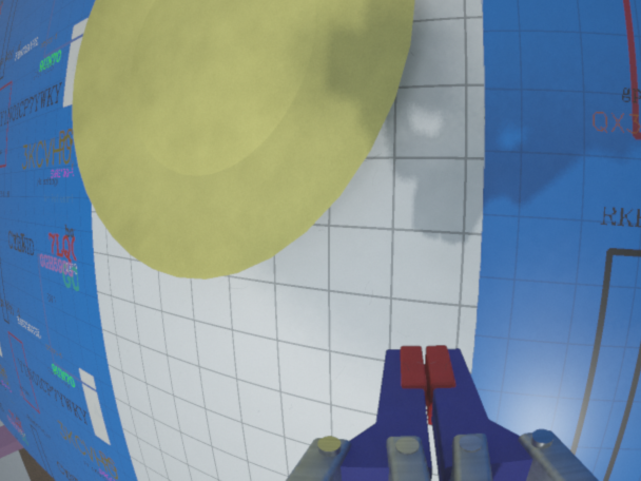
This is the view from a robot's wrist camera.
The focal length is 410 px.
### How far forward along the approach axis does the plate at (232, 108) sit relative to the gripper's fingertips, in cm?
10

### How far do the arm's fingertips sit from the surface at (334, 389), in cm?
9

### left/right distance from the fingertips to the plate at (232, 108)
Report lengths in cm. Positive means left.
9

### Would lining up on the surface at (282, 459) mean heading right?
Nope

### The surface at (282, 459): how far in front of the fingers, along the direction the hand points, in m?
0.06

